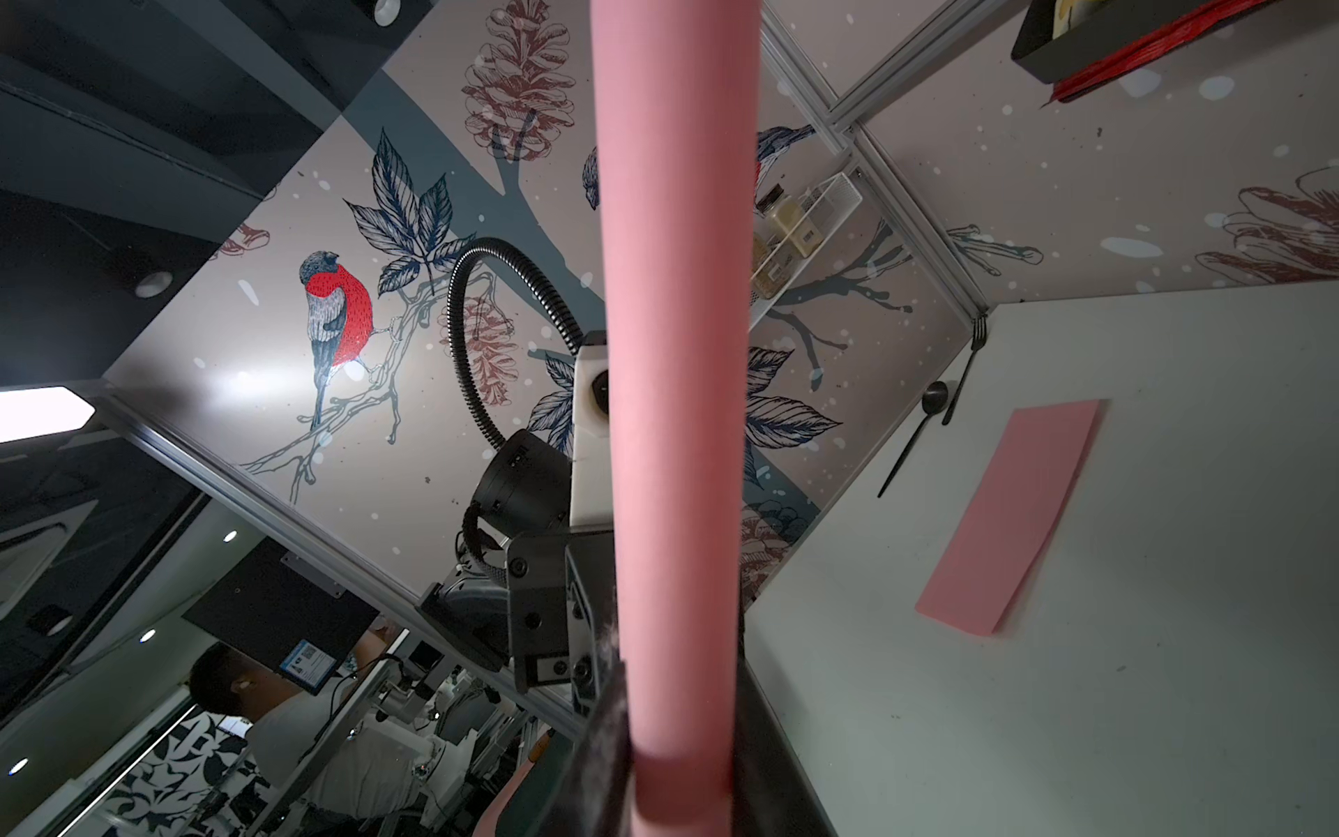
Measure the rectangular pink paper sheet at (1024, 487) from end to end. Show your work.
Actual span ≈ 30.1 cm
Edge pixels: (954, 627), (1067, 403)
Span in pixels = sqrt((1067 - 954)^2 + (627 - 403)^2) = 251 px
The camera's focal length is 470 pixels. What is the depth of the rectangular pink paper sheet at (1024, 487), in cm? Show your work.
Distance = focal length * actual span / span in pixels = 470 * 30.1 / 251 = 56.4 cm
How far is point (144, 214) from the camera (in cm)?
225.9
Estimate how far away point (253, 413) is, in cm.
68.6
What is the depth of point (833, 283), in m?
0.844
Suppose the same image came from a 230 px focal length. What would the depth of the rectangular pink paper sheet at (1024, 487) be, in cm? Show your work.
Distance = focal length * actual span / span in pixels = 230 * 30.1 / 251 = 27.6 cm
